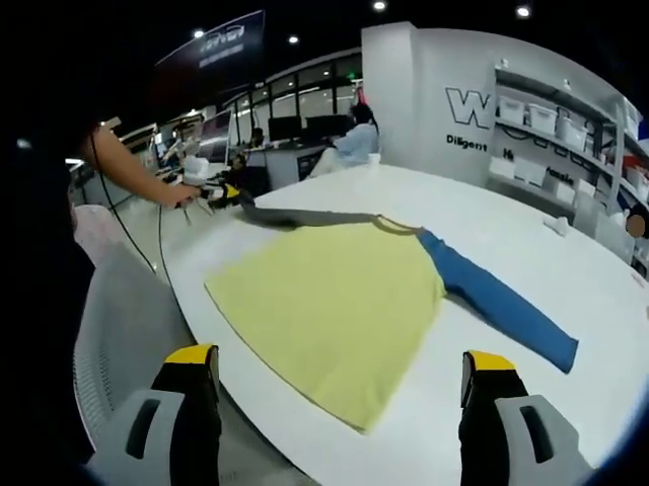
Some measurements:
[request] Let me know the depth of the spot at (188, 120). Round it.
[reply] Close to 385 cm.
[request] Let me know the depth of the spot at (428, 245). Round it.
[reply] Close to 43 cm.
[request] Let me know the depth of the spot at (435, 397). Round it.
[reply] Close to 18 cm.
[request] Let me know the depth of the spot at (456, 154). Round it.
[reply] Close to 211 cm.
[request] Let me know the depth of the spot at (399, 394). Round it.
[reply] Close to 19 cm.
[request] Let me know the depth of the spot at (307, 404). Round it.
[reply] Close to 19 cm.
